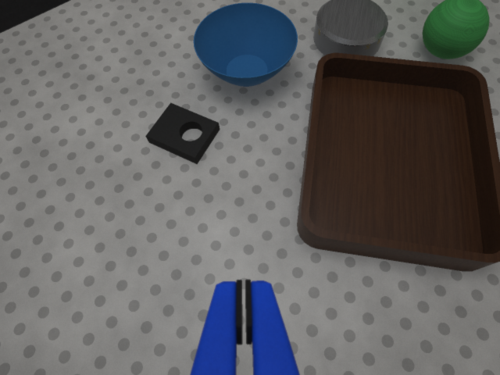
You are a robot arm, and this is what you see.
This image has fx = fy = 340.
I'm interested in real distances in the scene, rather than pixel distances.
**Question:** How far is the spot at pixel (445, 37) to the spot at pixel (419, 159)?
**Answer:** 14.5 centimetres

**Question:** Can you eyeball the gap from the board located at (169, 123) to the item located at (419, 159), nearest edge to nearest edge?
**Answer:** 9.8 centimetres

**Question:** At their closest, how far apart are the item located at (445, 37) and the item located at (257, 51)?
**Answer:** 15.5 centimetres

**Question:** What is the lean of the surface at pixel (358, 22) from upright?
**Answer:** 90°

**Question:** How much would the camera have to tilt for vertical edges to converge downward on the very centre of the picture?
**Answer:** 25°

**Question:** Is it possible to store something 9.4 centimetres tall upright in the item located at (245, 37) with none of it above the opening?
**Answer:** no

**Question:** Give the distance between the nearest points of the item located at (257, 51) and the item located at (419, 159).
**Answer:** 2.9 centimetres

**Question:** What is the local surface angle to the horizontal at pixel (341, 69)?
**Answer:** 90°

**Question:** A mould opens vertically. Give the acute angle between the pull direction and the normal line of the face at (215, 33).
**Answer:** 58°

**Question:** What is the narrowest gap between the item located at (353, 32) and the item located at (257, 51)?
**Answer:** 4.2 centimetres

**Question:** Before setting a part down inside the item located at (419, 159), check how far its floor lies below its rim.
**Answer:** 2.9 centimetres

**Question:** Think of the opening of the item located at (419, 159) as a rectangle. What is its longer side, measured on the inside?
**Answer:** 20.2 centimetres

